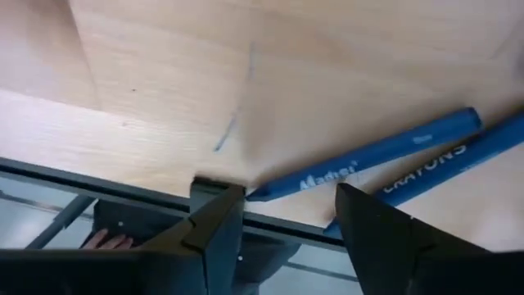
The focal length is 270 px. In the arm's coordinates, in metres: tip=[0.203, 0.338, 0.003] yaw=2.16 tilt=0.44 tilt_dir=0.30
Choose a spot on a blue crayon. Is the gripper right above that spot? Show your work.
Blue crayon: pixel (459, 124)
Spot straight below the gripper: (288, 192)
Gap right in the image ~ 0.048 m
Gap up in the image ~ 0.040 m
Image right, in the arm's axes = (cos(yaw), sin(yaw)) = (cos(2.16), sin(2.16)) = (-0.556, 0.831)
Image up, in the arm's axes = (-sin(yaw), cos(yaw)) = (-0.831, -0.556)
Move = gap right * image right + gap up * image up = 0.048 * (-0.556, 0.831) + 0.040 * (-0.831, -0.556) = (-0.060, 0.018) m
New position = tip + move = (0.203, 0.338) + (-0.060, 0.018) = (0.143, 0.356) m
Distance to move = sqrt((-0.060)**2 + 0.018**2) = 0.063 m
Lined up (within 0.02 m)? 0.063 >= 0.02, so no
